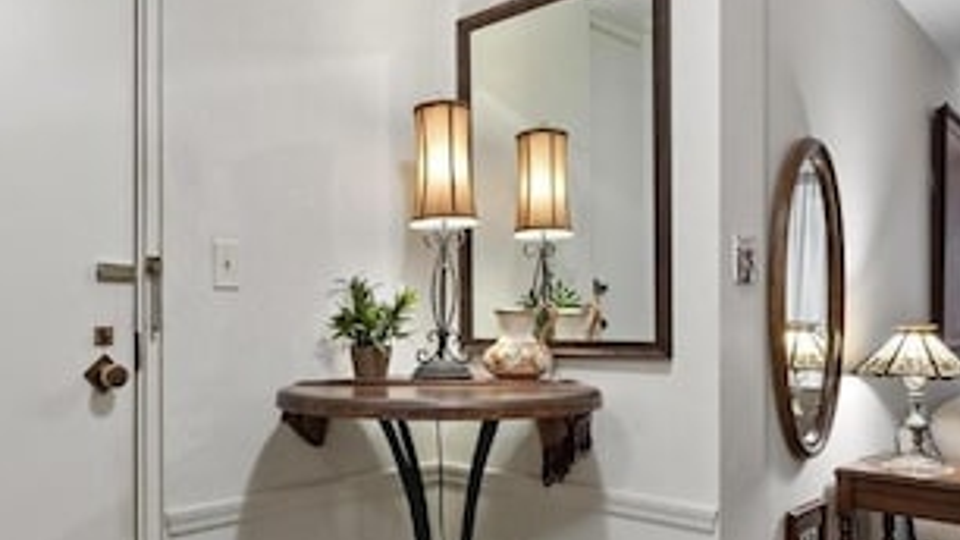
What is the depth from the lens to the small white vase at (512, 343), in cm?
195.5
